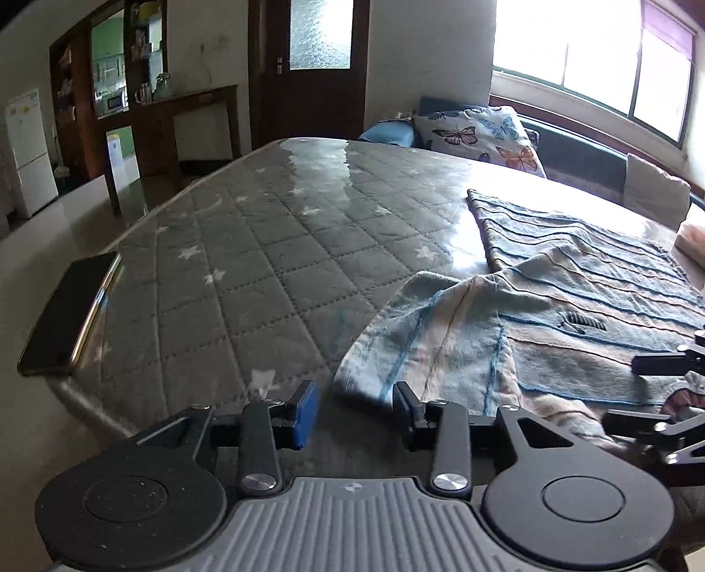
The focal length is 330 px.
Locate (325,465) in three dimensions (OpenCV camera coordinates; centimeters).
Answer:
(-1.5, 7.9, 15.2)

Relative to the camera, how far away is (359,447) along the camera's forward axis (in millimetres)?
161

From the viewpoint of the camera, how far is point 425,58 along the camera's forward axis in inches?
59.81

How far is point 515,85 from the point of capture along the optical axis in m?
1.851

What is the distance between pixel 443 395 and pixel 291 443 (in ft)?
0.364

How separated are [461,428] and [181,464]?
73 millimetres

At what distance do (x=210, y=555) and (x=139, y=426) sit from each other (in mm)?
160

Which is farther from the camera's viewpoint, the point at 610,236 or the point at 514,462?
the point at 610,236

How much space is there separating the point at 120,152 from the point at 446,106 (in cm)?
376.1

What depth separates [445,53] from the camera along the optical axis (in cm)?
146.6

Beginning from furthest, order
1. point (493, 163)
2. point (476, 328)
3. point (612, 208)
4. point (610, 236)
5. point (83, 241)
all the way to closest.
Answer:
point (83, 241)
point (493, 163)
point (612, 208)
point (610, 236)
point (476, 328)

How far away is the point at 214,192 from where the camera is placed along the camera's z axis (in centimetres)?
41.2

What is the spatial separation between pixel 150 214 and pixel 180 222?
0.073 meters

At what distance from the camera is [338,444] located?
6.38 inches

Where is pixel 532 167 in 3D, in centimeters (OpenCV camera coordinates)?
(90.4, -72.7, 137.3)

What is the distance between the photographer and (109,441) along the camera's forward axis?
14.4 centimetres

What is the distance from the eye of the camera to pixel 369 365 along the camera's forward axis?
0.194 metres

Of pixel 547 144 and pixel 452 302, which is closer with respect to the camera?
pixel 452 302

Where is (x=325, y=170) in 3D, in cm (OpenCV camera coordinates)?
(-4.7, -22.1, 48.4)

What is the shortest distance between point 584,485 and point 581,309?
0.265m

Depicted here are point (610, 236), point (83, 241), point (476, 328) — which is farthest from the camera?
point (83, 241)

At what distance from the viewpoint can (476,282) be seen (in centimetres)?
24.7

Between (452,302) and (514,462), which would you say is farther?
(452,302)
